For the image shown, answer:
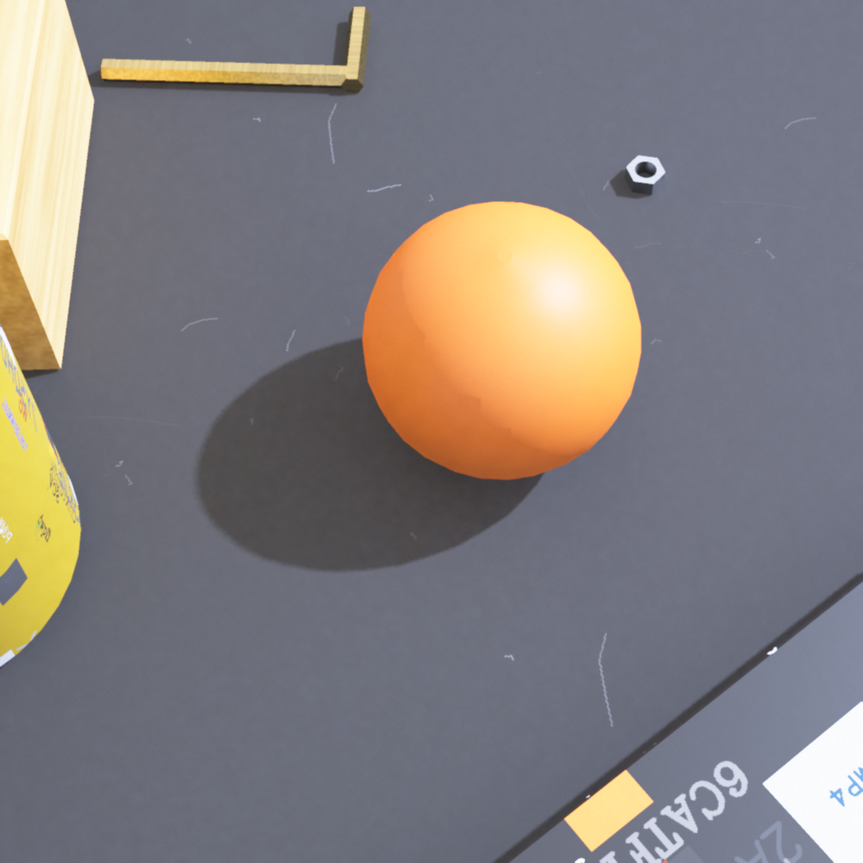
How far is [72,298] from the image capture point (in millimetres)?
417

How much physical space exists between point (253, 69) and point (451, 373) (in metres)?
0.159

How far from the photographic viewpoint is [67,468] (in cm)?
38.9

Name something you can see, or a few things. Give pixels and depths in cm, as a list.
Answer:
- ball [501, 340]: 33.4 cm
- nut [645, 167]: 43.5 cm

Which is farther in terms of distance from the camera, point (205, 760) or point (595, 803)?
point (205, 760)

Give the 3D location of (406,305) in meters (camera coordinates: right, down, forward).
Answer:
(-0.006, -0.028, 0.343)

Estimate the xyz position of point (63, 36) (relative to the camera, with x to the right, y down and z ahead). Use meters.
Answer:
(-0.101, -0.108, 0.417)

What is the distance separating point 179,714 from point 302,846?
1.70 inches

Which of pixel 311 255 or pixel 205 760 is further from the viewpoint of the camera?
pixel 311 255

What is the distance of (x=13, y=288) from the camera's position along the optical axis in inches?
14.69

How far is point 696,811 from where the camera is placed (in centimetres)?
31.5

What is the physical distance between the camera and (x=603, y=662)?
0.359m

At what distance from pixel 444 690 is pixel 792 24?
0.790 feet

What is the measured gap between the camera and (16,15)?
0.393 meters

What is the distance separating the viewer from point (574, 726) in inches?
13.83

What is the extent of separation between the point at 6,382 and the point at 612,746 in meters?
0.157

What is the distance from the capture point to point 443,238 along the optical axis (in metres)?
0.346

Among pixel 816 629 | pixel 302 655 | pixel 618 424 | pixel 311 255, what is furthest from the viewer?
pixel 311 255
